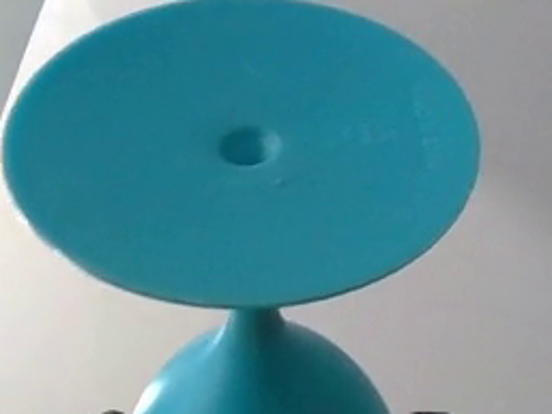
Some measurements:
**Is the surface at column 471, row 33 out past 20 in from the camera?**
yes

**If you measured from the camera, would the surface at column 269, row 61 or the surface at column 172, row 337 be closer?**
surface at column 269, row 61

**Which is nearest the camera out of the surface at column 293, row 282 and the surface at column 24, row 346?**
surface at column 293, row 282

